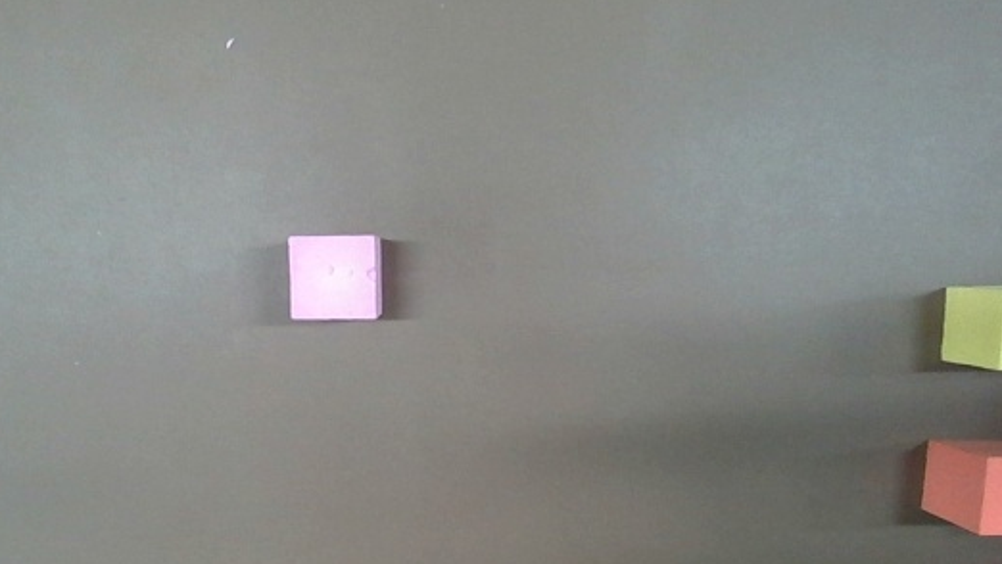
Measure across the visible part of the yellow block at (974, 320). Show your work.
Physical size ≈ 5.8 cm
Opposite edges: (974, 288), (974, 365)
Apparent size = 365 - 288 = 77 px
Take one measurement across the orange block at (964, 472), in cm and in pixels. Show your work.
Physical size ≈ 6.6 cm
Opposite edges: (964, 442), (964, 528)
Apparent size = 528 - 442 = 86 px
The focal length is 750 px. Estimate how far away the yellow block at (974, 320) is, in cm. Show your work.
Depth = focal length × physical size / apparent size = 750 × 5.8 / 77 = 56.5 cm
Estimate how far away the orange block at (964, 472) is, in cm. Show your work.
Depth = focal length × physical size / apparent size = 750 × 6.6 / 86 = 57.6 cm
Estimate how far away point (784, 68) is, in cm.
56.6
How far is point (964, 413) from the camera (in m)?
0.597
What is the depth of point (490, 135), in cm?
57.8
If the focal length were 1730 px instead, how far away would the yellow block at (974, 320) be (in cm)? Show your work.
Depth = focal length × physical size / apparent size = 1730 × 5.8 / 77 = 130.3 cm
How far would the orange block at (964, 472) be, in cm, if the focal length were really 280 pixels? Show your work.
Depth = focal length × physical size / apparent size = 280 × 6.6 / 86 = 21.5 cm
